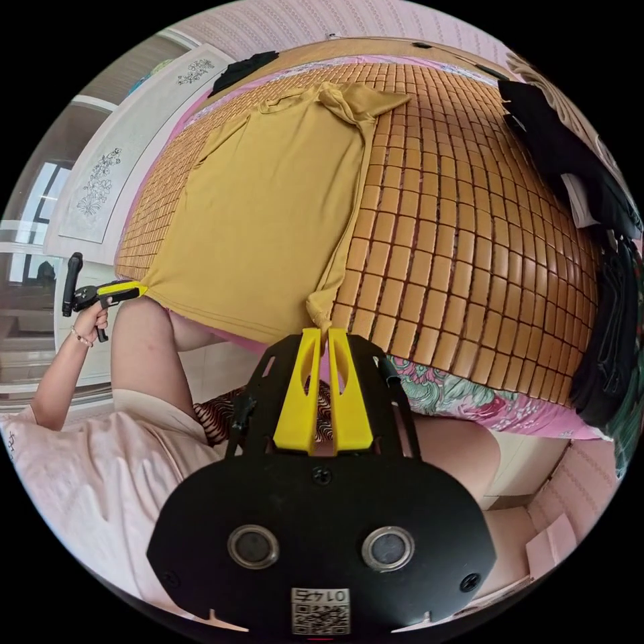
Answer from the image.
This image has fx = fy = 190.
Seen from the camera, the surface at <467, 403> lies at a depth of 190 millimetres.
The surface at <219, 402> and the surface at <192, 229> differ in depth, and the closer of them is the surface at <192, 229>.
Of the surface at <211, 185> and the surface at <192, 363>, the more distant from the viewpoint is the surface at <192, 363>.
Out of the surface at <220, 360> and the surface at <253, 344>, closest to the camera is the surface at <253, 344>.
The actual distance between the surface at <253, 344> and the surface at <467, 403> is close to 319 millimetres.
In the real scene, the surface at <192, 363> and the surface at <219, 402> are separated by 973 millimetres, point to point.
